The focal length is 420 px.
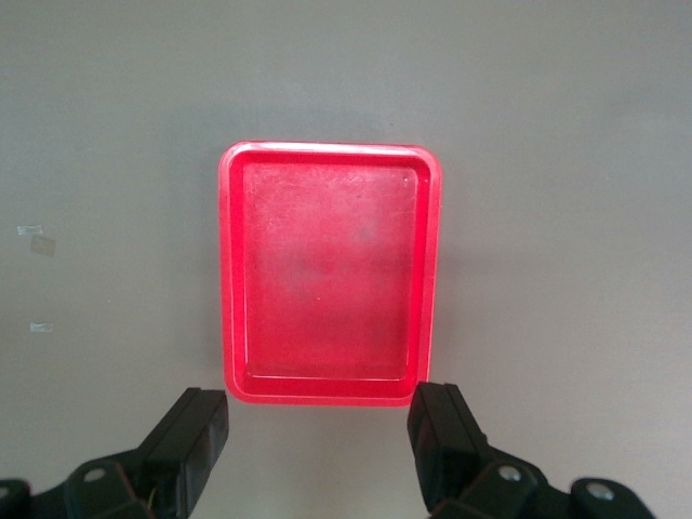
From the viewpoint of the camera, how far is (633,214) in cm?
53.0

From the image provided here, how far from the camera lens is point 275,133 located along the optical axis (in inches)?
20.18

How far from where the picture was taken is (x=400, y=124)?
1.675 ft

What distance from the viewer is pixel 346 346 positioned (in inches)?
22.08

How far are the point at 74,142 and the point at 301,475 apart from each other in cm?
53.7

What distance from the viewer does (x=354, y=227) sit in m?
0.533

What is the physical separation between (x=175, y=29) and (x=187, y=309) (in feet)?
1.131

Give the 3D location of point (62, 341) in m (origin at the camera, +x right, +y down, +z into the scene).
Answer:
(-0.389, 0.108, 0.562)

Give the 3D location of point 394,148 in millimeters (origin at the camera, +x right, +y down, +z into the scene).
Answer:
(54, -133, 493)

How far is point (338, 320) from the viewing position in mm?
555

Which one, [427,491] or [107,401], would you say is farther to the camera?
[107,401]

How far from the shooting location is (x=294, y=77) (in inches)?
19.70

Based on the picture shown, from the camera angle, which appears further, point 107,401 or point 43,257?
point 107,401

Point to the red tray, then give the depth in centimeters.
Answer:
(233, 271), 51.9 centimeters

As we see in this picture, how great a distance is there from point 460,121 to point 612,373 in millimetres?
401

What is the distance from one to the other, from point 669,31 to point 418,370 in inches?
19.98

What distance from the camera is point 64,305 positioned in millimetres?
553

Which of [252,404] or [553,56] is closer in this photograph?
[553,56]
